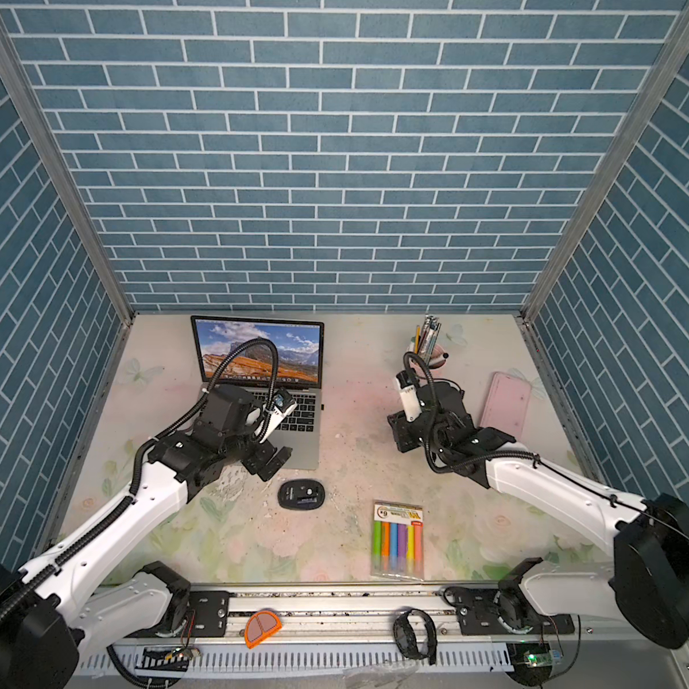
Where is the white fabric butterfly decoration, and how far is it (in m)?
(135, 374), 1.099 m
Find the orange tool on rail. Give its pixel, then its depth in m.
(262, 625), 0.714 m
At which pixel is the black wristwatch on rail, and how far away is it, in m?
(416, 622), 0.748 m
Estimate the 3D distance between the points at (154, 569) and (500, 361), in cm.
94.3
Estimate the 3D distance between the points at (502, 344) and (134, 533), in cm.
104.2
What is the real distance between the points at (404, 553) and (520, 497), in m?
0.333
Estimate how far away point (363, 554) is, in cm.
82.4
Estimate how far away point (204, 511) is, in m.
0.874
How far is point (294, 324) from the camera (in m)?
0.940
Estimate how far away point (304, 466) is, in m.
0.928
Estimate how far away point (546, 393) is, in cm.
107.5
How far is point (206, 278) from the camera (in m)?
1.184
